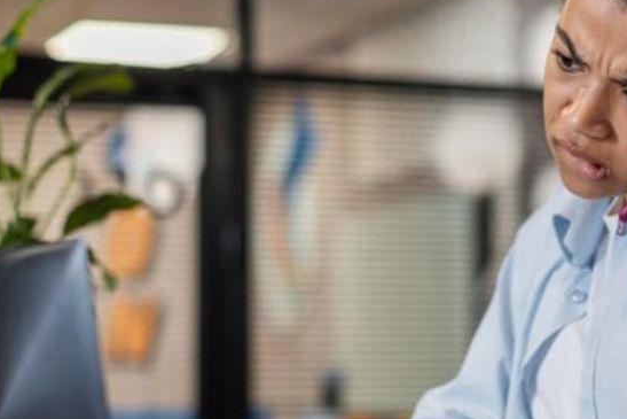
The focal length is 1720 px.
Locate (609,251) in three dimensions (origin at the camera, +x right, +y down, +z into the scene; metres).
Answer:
(0.28, 0.04, 1.61)

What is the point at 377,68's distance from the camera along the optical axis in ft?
17.0

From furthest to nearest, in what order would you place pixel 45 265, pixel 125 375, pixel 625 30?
pixel 125 375
pixel 625 30
pixel 45 265

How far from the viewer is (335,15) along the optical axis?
506 centimetres

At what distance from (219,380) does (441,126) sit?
102cm

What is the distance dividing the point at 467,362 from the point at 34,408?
2.53ft

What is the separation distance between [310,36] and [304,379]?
1004 mm

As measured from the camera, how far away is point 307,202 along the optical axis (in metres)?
5.09

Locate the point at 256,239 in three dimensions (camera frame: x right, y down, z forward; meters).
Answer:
(-0.17, 0.09, 5.04)

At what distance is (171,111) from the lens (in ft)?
16.3

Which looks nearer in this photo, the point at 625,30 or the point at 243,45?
the point at 625,30

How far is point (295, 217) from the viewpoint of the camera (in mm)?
5095

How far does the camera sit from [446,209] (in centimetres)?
523

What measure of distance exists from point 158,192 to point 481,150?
994mm

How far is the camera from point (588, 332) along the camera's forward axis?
5.25 feet

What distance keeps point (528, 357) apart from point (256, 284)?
11.0 feet

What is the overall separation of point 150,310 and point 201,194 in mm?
364

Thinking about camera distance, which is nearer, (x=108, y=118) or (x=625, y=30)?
(x=625, y=30)

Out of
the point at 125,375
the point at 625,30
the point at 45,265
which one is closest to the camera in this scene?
the point at 45,265

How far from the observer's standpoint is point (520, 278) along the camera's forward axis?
1.79 m

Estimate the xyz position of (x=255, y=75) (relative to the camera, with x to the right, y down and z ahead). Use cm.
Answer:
(-17, -39, 501)

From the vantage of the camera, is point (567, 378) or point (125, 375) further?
point (125, 375)

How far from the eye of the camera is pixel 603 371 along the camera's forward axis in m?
1.54
